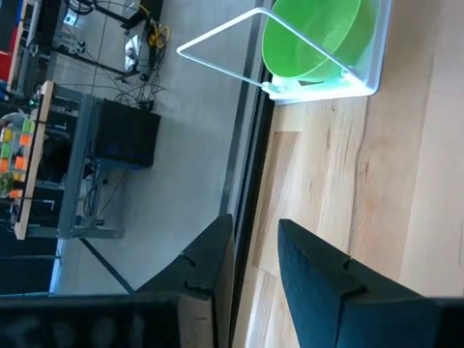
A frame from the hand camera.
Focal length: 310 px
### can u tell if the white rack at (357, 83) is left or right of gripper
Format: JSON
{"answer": "right"}

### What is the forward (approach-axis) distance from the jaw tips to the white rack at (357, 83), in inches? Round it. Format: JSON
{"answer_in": 9}

